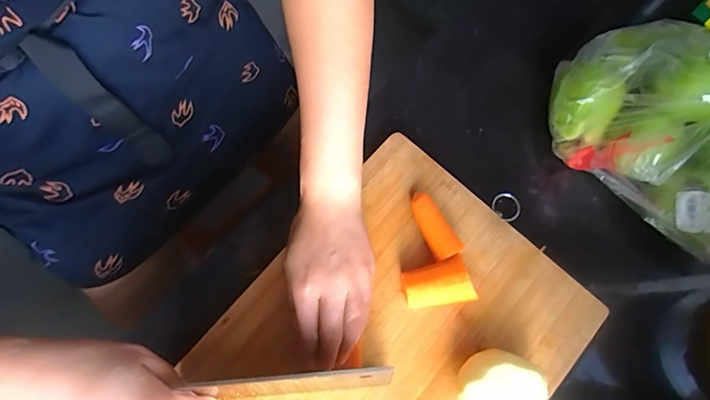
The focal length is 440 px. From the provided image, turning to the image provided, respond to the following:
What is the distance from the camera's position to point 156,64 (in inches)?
17.40

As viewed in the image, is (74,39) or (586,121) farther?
(586,121)

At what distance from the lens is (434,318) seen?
0.416 metres

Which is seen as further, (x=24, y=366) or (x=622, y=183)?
(x=622, y=183)

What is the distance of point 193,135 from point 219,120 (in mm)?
37

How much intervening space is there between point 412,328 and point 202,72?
376 mm

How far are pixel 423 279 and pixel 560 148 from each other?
19.8 centimetres

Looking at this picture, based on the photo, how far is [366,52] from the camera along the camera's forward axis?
34.3 centimetres

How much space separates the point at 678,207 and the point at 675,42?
15.1 cm

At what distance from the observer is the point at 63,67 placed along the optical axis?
0.364 meters

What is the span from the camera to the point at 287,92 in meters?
0.636

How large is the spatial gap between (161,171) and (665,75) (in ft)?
1.762

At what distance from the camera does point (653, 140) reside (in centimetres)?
40.1

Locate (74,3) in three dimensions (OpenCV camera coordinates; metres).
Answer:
(-0.227, -0.160, 0.361)

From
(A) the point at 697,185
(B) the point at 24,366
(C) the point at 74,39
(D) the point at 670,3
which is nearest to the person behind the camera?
(B) the point at 24,366

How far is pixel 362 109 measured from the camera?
14.19 inches

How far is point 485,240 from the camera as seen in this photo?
17.17 inches

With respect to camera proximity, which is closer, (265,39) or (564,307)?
(564,307)

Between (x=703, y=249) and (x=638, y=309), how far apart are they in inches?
4.32

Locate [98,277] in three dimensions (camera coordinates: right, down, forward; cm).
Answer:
(-30.3, 9.2, 52.6)

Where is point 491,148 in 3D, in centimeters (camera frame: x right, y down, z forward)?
(14.5, -5.4, 47.3)

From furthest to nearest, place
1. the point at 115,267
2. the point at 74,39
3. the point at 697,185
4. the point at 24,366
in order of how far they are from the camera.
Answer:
the point at 115,267 → the point at 697,185 → the point at 74,39 → the point at 24,366

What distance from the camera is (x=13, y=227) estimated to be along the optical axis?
0.490 m
